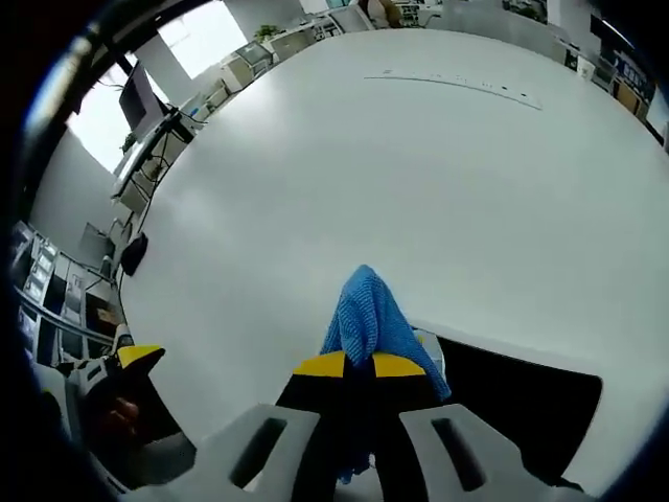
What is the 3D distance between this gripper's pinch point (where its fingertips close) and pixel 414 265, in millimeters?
63

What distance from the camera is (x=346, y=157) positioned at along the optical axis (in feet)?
0.679

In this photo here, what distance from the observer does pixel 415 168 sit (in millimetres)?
179

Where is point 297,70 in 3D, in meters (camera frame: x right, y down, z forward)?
(-0.134, -0.497, 0.424)

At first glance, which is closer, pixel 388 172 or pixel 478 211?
pixel 478 211

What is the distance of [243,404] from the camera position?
0.445 feet

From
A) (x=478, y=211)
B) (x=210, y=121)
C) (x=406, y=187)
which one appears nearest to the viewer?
(x=478, y=211)

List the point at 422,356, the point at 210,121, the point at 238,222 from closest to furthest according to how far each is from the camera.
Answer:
the point at 422,356 < the point at 238,222 < the point at 210,121

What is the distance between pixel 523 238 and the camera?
0.420ft

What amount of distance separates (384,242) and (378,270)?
2.2 cm

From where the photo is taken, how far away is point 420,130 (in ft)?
0.651

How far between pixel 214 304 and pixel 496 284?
0.238m

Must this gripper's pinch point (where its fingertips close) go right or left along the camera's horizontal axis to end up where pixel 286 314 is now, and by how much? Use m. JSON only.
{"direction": "left", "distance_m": 0.057}

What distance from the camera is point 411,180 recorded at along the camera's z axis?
0.175 metres

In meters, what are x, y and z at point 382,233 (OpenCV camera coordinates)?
(0.026, -0.016, 0.162)

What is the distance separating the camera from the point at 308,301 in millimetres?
157

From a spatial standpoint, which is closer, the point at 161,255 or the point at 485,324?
the point at 485,324

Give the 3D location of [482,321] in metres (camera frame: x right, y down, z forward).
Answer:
(0.087, 0.043, 0.118)

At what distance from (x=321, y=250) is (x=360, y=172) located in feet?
0.273

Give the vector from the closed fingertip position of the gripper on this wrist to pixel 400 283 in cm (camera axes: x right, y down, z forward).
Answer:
(2.5, -3.6, 1.6)

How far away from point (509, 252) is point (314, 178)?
186 mm

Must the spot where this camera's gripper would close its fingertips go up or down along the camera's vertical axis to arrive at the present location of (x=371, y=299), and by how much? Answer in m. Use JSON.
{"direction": "up", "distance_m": 0.033}

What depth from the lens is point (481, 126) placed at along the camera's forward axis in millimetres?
182

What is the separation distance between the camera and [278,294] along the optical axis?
16.6 cm

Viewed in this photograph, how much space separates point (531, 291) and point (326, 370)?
0.470 feet

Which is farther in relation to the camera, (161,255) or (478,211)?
(161,255)

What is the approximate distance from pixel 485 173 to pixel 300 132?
0.227 meters
